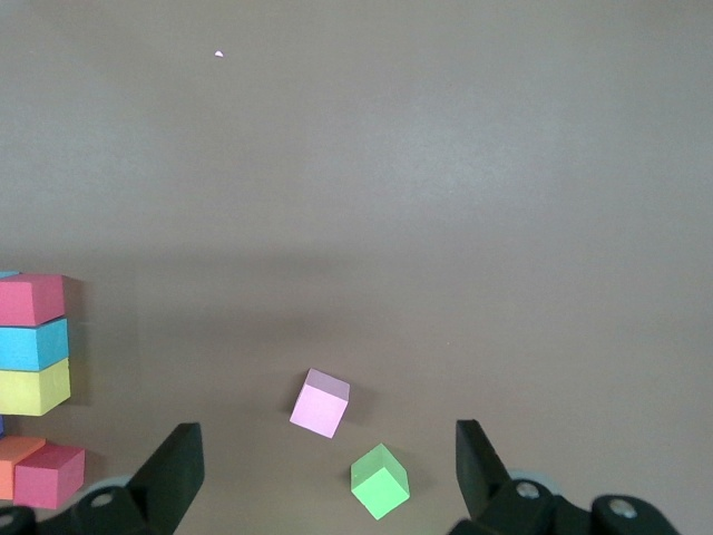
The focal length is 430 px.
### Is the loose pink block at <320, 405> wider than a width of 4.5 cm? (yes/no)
Yes.

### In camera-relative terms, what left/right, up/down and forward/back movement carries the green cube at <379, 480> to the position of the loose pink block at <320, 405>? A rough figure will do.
Left 8 cm, up 11 cm, back 1 cm.

